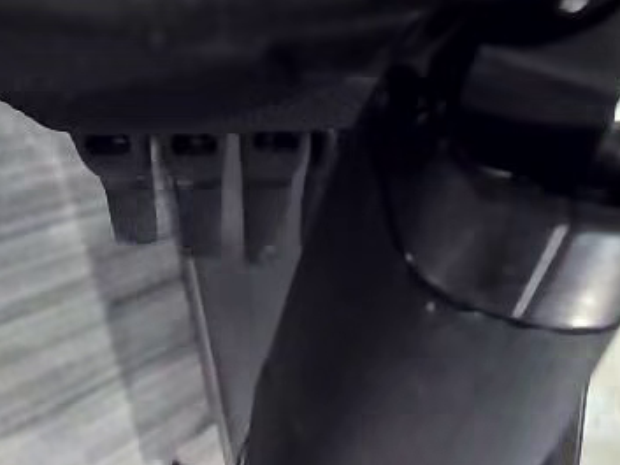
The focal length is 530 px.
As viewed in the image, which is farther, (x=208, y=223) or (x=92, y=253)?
(x=92, y=253)

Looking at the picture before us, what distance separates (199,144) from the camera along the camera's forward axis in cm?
12.2

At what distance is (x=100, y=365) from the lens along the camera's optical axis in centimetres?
75.5

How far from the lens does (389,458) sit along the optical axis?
6.1 centimetres

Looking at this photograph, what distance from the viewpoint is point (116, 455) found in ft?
2.587

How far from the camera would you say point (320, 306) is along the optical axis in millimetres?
62

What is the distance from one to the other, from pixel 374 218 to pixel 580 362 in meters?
0.026

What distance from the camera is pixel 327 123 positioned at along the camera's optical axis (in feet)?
0.240

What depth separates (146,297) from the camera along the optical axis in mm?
802

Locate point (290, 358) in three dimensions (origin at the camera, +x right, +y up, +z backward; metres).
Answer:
(-0.002, -0.016, -0.067)

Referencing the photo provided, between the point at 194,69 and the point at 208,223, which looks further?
the point at 208,223

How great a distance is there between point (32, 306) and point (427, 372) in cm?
72.9

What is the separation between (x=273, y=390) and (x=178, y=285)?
2.634 ft

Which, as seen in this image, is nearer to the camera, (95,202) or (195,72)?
(195,72)

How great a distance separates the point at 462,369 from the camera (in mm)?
55

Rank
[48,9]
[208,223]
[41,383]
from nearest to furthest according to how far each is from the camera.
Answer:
[48,9] → [208,223] → [41,383]

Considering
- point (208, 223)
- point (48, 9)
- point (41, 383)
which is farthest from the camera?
point (41, 383)

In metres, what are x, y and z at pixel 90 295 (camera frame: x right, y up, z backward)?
(-0.309, -0.090, -0.734)

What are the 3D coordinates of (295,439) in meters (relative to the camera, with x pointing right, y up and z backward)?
(-0.002, -0.027, -0.066)

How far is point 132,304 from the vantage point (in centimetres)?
78.6
